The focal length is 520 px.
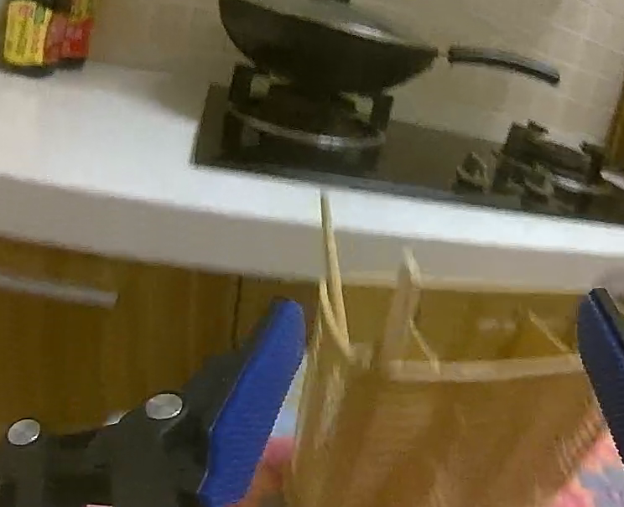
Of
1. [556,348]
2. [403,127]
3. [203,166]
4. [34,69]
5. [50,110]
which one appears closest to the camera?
[556,348]

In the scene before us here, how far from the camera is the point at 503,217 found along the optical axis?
0.513 m

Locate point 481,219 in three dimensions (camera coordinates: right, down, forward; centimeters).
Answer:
(16.8, -3.3, 49.2)

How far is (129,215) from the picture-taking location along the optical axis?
14.63 inches

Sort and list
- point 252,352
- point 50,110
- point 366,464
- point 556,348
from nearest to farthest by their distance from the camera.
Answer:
1. point 252,352
2. point 366,464
3. point 556,348
4. point 50,110

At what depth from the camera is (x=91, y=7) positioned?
0.695m

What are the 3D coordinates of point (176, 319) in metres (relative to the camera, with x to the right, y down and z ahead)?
(-0.118, 0.058, 0.432)

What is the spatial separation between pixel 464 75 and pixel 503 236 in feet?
2.059

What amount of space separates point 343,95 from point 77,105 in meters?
0.357

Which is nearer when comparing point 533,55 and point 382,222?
point 382,222

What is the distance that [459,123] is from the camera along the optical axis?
1.014 metres

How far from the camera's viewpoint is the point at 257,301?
43.8 centimetres

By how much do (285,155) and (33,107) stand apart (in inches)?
11.62

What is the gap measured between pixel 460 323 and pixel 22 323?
37.2 centimetres

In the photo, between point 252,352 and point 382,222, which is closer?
point 252,352

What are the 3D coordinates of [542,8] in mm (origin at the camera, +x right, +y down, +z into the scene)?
(472, -517, 920)

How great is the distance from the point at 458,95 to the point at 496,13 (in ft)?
0.622

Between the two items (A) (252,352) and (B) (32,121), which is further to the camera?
(B) (32,121)

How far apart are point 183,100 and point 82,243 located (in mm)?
374

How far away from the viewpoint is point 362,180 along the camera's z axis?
0.511 meters

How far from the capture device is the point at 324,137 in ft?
1.997

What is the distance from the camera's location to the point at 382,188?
1.659 feet

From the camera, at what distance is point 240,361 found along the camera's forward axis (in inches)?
3.98
